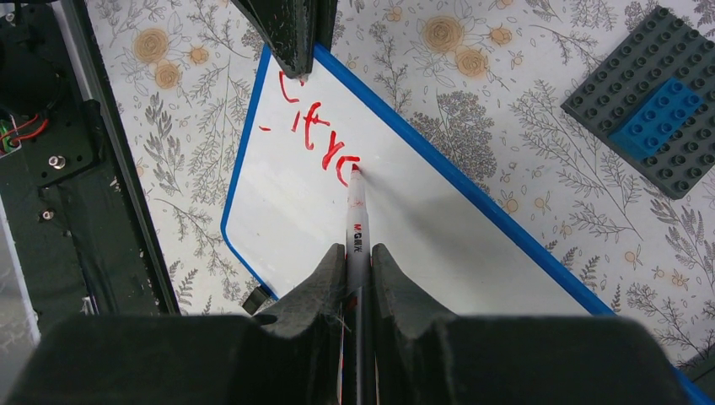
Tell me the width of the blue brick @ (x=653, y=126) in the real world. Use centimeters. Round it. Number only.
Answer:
3
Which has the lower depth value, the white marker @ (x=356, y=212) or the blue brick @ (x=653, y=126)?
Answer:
white marker
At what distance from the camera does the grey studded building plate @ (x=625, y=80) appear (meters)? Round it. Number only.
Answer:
0.32
